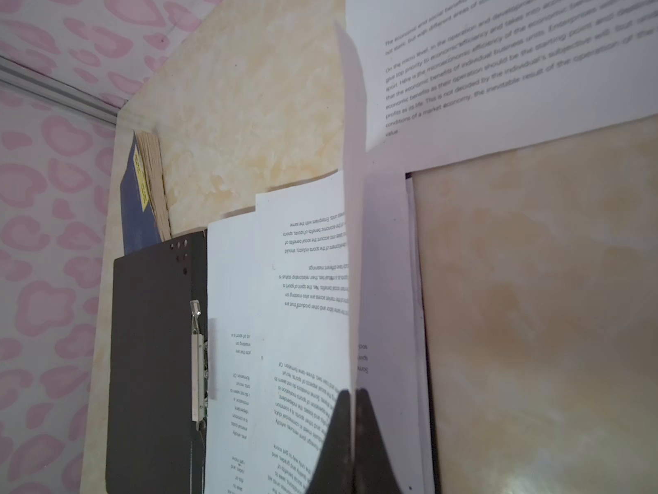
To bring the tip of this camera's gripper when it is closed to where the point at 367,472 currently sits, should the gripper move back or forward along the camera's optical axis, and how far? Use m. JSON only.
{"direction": "back", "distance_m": 0.034}

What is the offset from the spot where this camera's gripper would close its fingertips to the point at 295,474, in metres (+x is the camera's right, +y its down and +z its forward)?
(-0.030, 0.102, 0.106)

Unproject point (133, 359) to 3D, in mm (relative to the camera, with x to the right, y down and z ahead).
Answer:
(-256, 139, 386)

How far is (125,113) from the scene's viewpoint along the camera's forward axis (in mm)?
556

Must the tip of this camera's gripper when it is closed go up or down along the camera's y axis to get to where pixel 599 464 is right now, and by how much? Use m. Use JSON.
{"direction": "down", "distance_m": 0.033}

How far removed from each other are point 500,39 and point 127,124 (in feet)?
2.025

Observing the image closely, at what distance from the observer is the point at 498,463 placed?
12.6 centimetres

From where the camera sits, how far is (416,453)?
0.483ft

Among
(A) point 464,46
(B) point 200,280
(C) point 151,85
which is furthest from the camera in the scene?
(C) point 151,85

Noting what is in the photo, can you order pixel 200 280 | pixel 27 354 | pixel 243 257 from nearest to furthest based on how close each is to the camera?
pixel 243 257 < pixel 200 280 < pixel 27 354

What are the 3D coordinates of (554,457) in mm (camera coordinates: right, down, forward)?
(100, 87, 113)

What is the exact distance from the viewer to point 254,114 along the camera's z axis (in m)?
0.287

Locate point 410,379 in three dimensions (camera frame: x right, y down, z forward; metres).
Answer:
(0.046, 0.069, 0.150)

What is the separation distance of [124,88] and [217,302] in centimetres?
53.4

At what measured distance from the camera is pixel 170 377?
1.059ft

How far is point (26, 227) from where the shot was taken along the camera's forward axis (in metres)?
0.543

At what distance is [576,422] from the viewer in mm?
109

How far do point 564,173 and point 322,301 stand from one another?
0.508 ft

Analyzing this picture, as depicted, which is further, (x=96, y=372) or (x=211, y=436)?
(x=96, y=372)

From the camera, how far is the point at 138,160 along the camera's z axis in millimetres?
421

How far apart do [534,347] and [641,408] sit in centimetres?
3.9

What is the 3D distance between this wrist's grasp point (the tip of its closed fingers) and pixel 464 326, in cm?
8.2

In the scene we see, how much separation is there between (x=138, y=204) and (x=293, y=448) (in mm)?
386

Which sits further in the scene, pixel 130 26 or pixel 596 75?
pixel 130 26

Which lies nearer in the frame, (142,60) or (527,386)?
(527,386)

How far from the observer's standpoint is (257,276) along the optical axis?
0.246m

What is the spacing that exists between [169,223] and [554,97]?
41.6 cm
